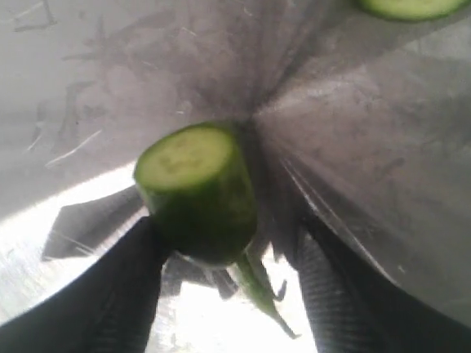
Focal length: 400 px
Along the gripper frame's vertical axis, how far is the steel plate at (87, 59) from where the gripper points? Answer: 5.2 cm up
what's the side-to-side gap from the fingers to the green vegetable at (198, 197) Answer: 0.8 cm left
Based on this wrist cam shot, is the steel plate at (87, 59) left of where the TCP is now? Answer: Yes
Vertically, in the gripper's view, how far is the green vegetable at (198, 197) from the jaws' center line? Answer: 2.5 cm up
